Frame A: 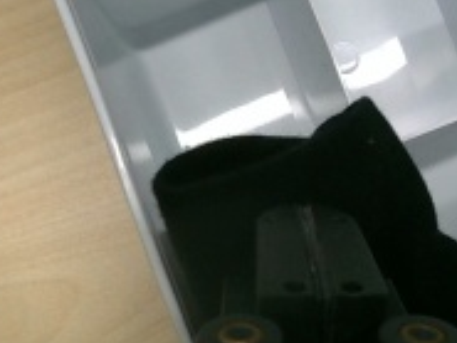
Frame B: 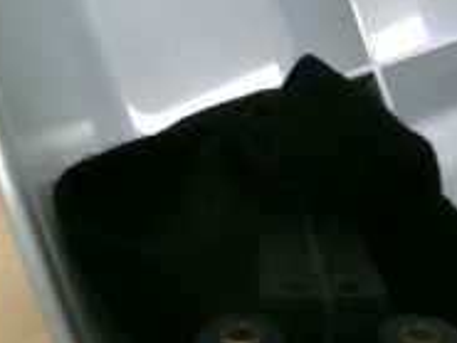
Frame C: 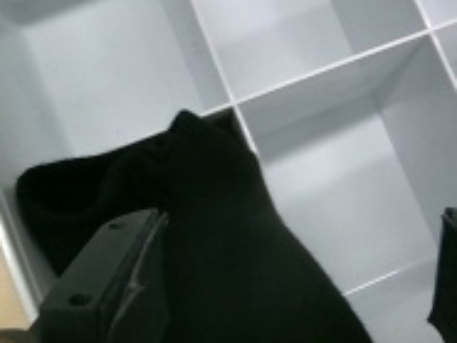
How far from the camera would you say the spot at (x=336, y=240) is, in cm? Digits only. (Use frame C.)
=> 19.8
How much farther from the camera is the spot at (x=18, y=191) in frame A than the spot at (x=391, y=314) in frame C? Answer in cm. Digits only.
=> 3.7
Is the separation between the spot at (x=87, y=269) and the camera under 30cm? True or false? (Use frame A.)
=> true
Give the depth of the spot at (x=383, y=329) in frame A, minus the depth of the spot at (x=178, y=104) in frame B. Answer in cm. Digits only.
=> -8.5
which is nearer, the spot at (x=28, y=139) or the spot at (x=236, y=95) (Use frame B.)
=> spot at (x=28, y=139)
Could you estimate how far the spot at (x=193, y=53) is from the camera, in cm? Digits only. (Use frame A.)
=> 20.8
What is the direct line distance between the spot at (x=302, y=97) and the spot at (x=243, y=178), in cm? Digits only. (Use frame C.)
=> 4.5
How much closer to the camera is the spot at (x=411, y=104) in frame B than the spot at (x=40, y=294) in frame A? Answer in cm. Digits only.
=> 4.8
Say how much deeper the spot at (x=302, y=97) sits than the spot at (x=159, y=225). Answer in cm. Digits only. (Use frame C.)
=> 7.5
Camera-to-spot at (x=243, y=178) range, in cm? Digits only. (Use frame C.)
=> 13.7
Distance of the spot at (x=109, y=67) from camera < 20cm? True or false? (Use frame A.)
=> true
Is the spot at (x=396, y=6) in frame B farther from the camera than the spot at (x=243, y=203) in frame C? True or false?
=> true
